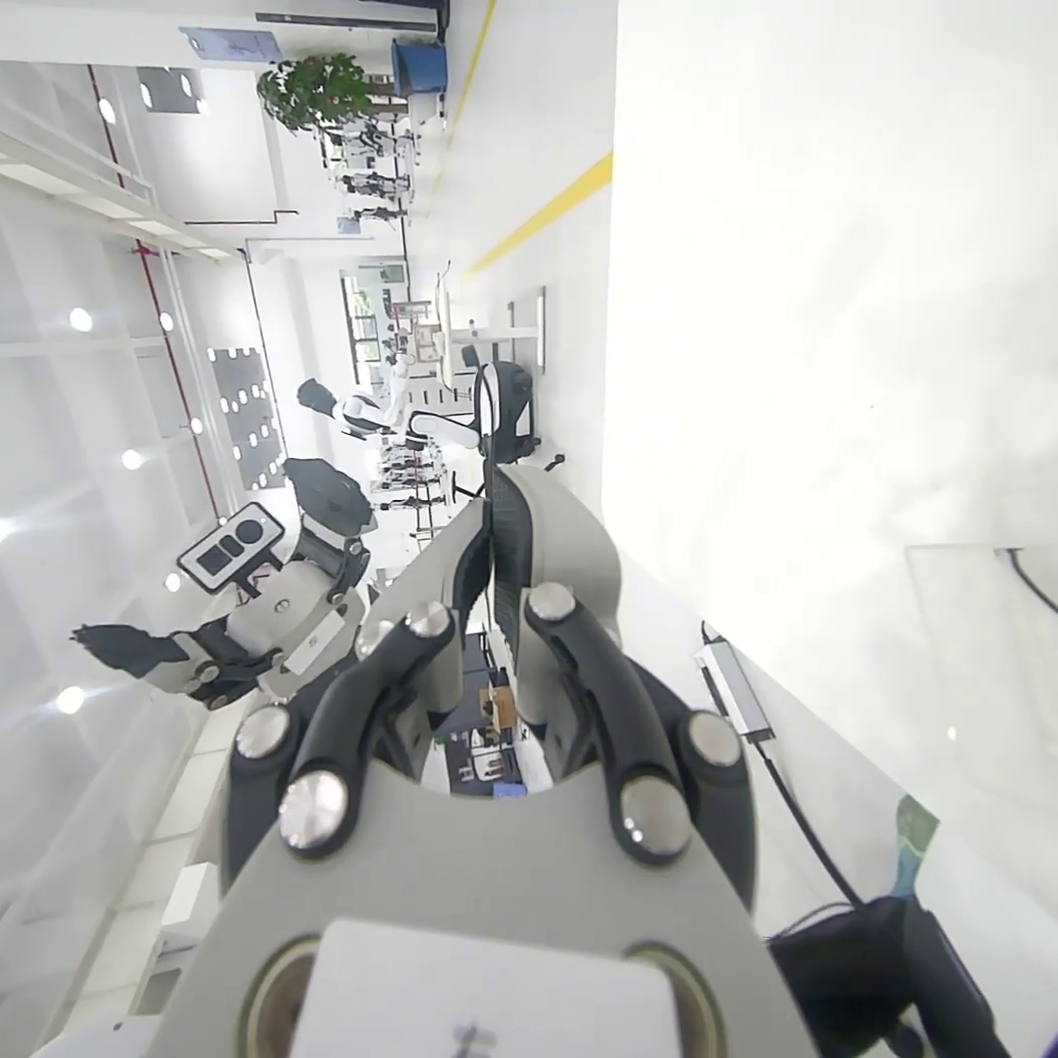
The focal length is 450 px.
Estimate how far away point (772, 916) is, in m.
1.268
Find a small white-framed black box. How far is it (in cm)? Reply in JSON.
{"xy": [224, 556], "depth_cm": 29.9}
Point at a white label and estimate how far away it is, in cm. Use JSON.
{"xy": [390, 990], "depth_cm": 4.2}
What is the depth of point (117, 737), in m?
4.516
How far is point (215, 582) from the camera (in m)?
0.292
